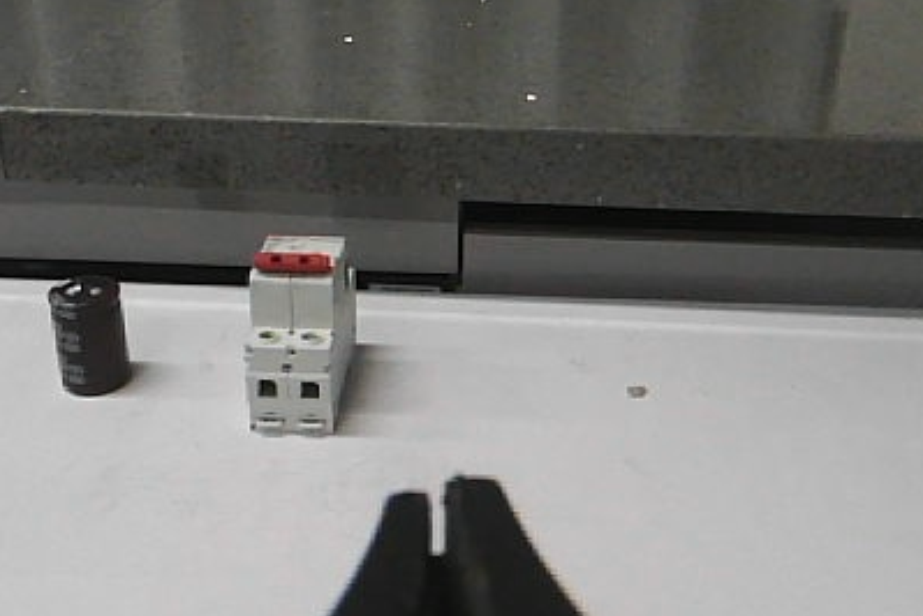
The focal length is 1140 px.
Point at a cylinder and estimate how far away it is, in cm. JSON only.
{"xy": [82, 302], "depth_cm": 48.9}
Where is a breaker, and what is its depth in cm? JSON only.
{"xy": [304, 283], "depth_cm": 46.4}
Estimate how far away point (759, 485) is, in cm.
44.9
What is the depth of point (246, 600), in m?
0.39
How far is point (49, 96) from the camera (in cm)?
57.6
